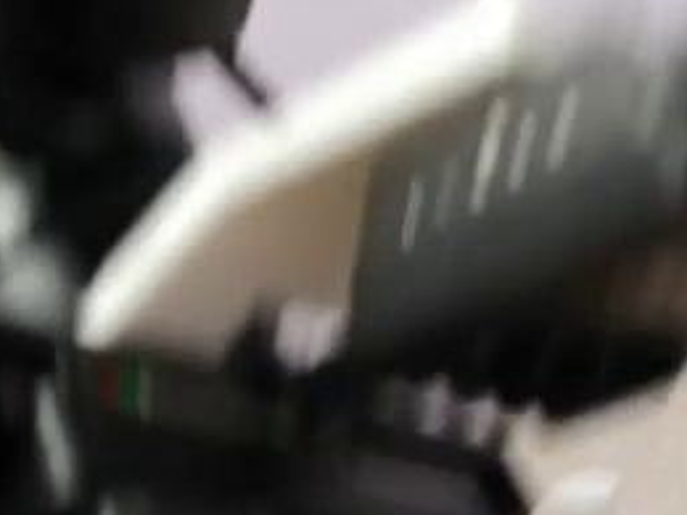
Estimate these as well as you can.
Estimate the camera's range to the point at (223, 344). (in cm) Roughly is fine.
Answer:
18 cm
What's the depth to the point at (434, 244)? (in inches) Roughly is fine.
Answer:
5 in
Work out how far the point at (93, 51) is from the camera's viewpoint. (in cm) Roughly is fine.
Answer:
20 cm
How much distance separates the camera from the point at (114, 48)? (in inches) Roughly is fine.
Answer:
8 in
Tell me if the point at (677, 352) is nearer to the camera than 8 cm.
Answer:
no
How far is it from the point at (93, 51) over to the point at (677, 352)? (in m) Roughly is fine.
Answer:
0.10 m
